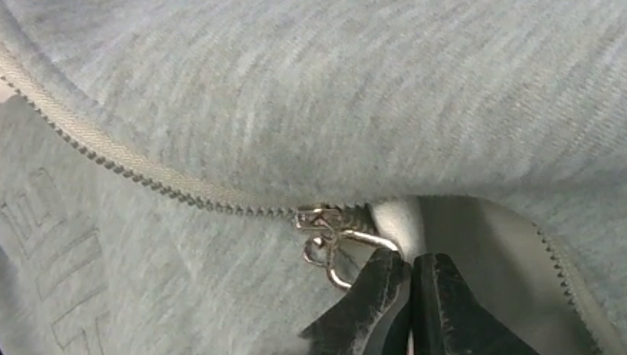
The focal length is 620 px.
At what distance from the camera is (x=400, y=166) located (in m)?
0.134

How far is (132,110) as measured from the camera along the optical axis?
15.7 cm

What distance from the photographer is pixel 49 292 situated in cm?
33.2

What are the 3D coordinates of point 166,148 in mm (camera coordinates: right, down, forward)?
(-33, -7, 150)

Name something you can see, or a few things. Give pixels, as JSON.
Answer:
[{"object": "slider", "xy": [325, 231]}, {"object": "teeth", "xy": [98, 155]}]

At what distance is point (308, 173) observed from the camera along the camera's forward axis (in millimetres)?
143

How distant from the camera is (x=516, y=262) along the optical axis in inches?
6.04

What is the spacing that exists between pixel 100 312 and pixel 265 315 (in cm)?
11.7

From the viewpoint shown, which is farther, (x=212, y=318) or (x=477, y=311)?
(x=212, y=318)

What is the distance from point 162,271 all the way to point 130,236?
2.7 cm

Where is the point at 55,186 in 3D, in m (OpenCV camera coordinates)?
(-0.124, 0.005, 0.331)

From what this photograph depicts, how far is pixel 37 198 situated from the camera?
0.341 m

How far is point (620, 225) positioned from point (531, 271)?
0.032 metres

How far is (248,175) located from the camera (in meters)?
0.146

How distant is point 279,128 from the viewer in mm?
143

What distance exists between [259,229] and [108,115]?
7.1 centimetres

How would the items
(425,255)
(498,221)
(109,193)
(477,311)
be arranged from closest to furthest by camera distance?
(477,311), (425,255), (498,221), (109,193)

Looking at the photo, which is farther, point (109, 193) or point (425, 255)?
point (109, 193)
